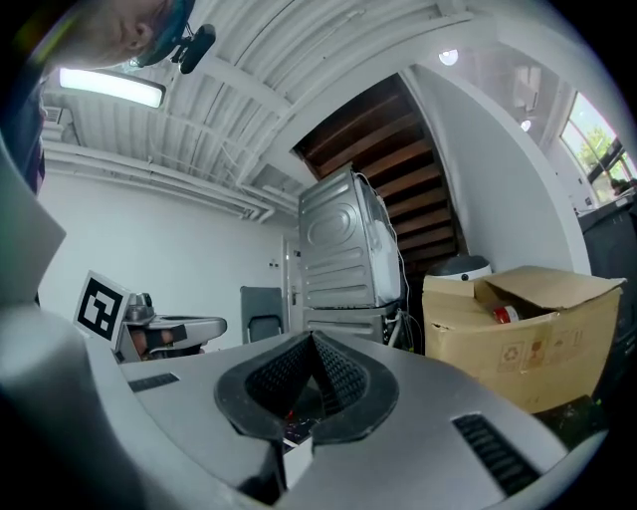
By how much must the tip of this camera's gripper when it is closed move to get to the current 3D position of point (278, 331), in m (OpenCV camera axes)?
(-0.549, 1.029, 1.851)

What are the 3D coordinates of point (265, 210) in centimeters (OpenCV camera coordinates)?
(-79.5, -67.0, 217.0)

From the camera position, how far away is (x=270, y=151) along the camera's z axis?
4.309 feet

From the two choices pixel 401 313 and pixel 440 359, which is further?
pixel 401 313

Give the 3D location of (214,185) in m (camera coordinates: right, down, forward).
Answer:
(-1.220, -0.817, 1.488)

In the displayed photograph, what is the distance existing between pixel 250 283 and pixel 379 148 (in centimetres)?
227.4

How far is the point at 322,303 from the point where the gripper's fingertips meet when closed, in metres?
0.746

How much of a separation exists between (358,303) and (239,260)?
1869 mm

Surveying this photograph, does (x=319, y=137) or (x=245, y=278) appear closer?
(x=319, y=137)

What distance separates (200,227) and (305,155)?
1.618 metres

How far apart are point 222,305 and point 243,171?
1.617 m

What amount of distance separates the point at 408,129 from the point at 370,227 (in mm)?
1146

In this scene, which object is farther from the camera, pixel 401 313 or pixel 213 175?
pixel 213 175

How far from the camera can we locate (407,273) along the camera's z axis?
211.1cm

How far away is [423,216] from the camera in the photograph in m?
1.578

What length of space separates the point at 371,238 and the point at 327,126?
1.365 metres

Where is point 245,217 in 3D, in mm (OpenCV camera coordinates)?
(-1123, -577, 2175)

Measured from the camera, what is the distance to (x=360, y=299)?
2.227 ft

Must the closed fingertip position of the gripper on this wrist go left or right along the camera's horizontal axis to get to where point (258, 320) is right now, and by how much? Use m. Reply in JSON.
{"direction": "left", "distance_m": 0.776}

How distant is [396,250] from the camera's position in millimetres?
861

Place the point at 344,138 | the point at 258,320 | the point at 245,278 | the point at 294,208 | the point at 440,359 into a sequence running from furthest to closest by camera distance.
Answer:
the point at 294,208 > the point at 245,278 > the point at 258,320 > the point at 344,138 > the point at 440,359

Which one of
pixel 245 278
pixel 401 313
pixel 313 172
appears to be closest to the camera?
pixel 401 313

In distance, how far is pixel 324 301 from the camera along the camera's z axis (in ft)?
2.666

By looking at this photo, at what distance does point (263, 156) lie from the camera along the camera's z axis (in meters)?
1.358

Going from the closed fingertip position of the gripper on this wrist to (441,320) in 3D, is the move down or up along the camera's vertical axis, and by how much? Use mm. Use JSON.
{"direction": "down", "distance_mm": 118}

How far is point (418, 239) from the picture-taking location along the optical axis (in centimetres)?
177.7

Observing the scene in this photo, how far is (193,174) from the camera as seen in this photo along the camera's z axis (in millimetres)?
1550
